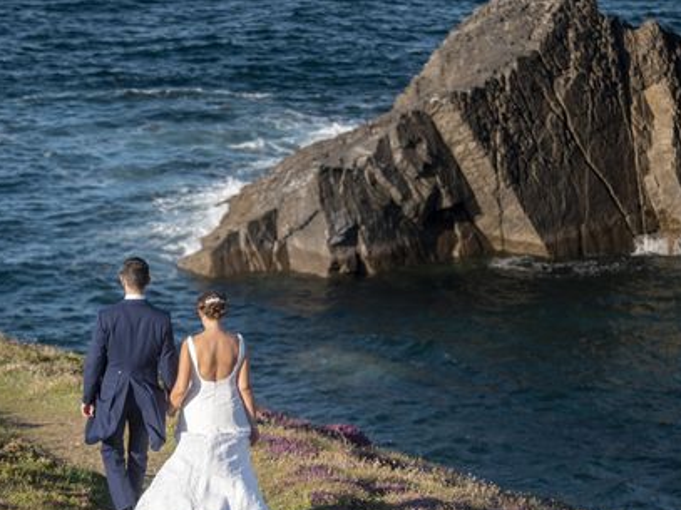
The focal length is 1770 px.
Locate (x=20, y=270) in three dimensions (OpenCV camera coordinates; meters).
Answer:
(-11.83, 0.56, 65.80)

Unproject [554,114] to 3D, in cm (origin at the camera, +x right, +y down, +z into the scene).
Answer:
(768, -504, 6361)

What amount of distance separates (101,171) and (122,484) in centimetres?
5208

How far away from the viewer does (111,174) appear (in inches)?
2967

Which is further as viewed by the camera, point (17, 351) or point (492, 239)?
point (492, 239)

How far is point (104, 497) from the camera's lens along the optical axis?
1067 inches

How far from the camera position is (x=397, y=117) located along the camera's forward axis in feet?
210

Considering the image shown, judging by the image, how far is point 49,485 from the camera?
2728 cm

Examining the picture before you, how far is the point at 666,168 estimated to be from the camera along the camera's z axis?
6336 cm

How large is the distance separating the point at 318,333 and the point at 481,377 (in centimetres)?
675

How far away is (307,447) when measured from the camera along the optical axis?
3232 cm

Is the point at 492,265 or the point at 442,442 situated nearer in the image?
the point at 442,442

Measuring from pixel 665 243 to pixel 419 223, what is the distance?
8838mm

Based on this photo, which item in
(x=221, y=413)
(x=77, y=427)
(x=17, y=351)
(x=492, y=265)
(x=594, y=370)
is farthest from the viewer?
(x=492, y=265)

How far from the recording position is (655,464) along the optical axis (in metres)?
46.2

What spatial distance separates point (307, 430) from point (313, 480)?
860 cm

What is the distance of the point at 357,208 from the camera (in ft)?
206

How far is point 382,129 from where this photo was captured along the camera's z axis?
6415 centimetres

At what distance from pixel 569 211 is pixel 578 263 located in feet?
6.62

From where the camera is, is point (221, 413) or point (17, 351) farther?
point (17, 351)

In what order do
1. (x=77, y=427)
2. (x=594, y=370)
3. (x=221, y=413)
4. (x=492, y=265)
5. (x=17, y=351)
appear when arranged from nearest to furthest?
(x=221, y=413) → (x=77, y=427) → (x=17, y=351) → (x=594, y=370) → (x=492, y=265)

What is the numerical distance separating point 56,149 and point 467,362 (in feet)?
97.9

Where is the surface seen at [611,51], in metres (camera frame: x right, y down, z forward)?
(9.87, -7.44, 64.60)
